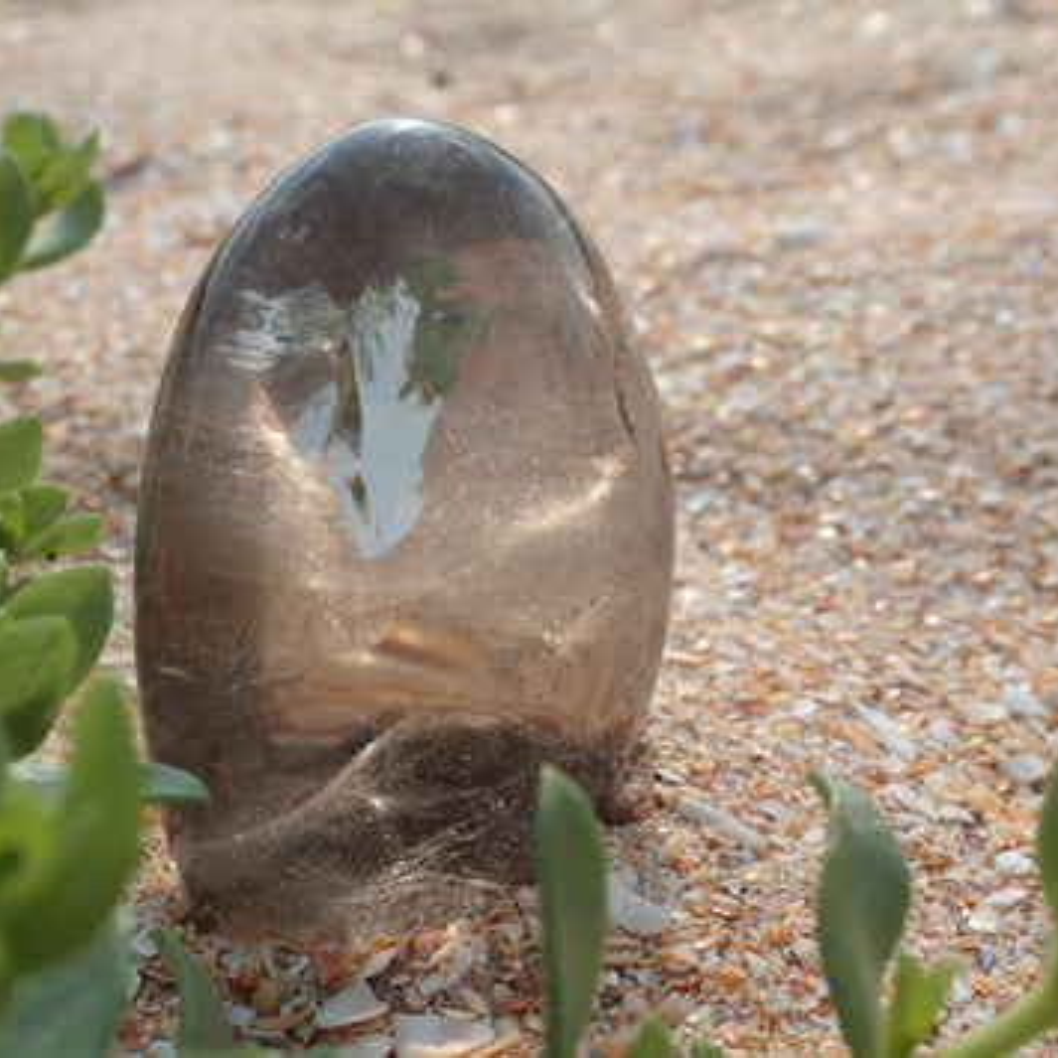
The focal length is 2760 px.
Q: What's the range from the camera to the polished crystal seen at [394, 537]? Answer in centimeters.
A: 23.3
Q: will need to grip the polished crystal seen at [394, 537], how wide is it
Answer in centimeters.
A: 4.5
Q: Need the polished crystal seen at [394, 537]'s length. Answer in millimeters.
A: 70
